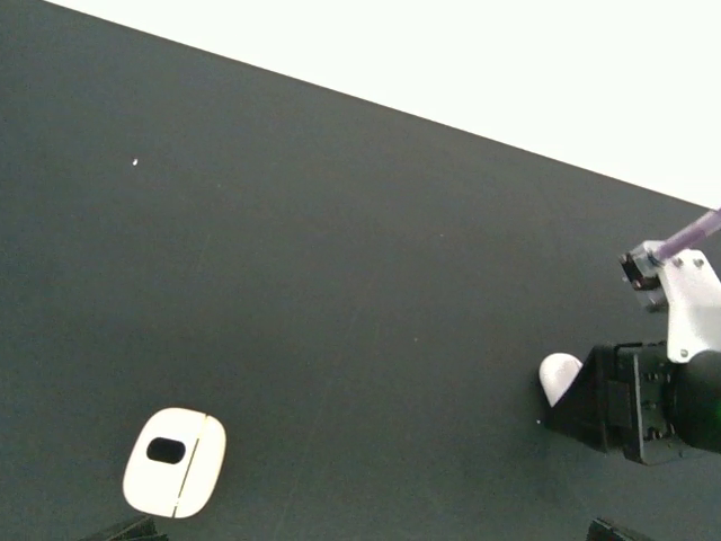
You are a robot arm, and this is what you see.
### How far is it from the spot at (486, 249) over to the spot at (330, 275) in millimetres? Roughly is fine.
165

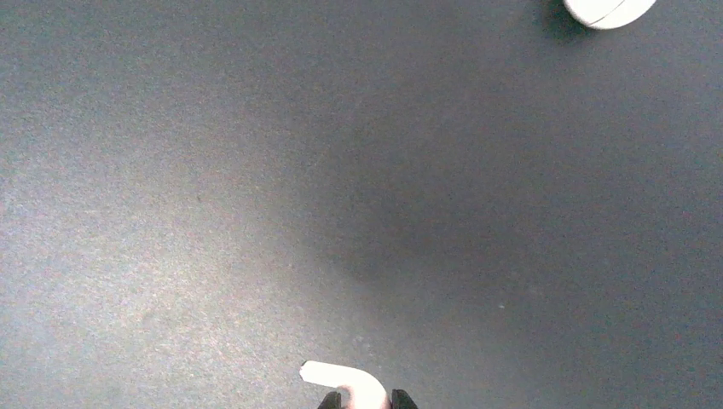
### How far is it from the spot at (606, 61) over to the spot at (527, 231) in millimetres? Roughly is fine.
90

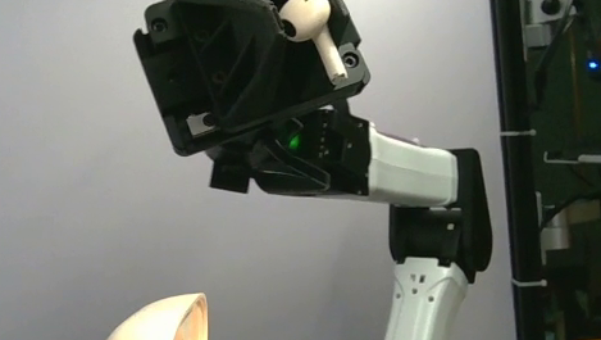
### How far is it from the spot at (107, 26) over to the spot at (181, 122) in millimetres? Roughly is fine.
587

